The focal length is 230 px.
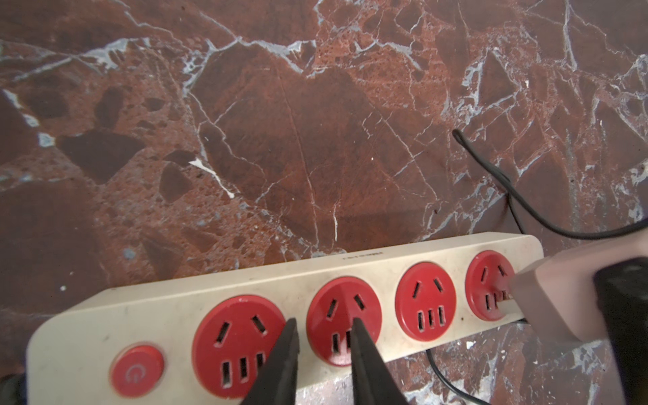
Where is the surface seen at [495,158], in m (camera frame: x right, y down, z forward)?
(0.137, -0.032, 0.179)

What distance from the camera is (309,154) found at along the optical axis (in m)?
0.135

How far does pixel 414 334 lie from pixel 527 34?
0.256 metres

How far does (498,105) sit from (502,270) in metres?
0.127

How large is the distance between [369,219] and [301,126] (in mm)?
68

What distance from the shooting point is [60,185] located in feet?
0.333

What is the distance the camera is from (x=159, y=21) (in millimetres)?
117

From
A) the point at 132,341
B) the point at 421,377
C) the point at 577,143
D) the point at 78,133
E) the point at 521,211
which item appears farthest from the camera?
the point at 577,143

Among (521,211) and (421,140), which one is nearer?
(421,140)

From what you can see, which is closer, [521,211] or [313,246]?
[313,246]

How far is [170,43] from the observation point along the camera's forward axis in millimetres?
118

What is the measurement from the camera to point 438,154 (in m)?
0.163

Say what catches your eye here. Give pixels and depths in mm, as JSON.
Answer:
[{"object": "power strip", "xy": [280, 280], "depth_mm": 97}]

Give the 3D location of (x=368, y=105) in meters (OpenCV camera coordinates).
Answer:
(0.030, -0.059, 0.149)

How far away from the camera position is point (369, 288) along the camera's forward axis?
10.8cm

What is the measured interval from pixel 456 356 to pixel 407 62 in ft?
0.637

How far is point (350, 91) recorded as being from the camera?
0.146 metres

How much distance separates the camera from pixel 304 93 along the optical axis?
137 millimetres
